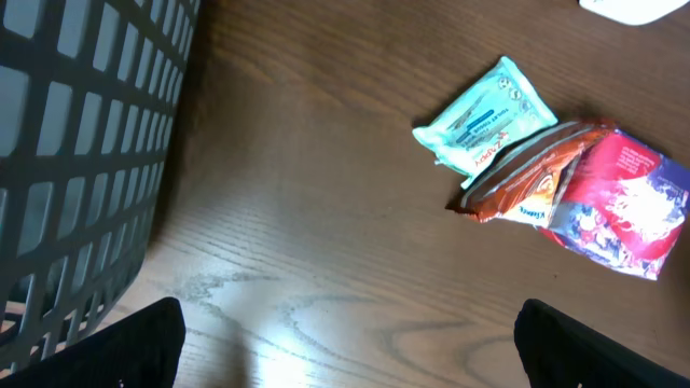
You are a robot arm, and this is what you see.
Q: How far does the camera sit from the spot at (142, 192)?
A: 0.258 metres
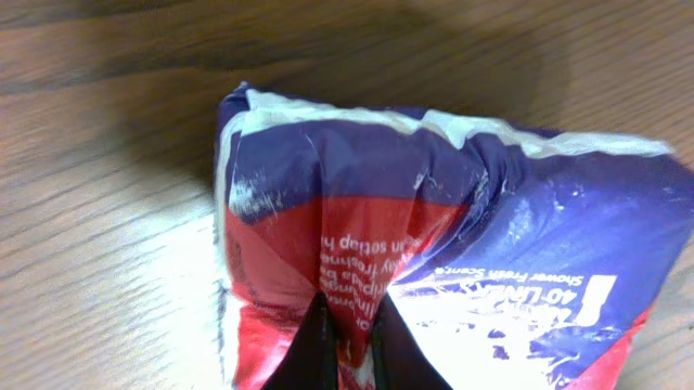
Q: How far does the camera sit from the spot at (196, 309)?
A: 0.129 metres
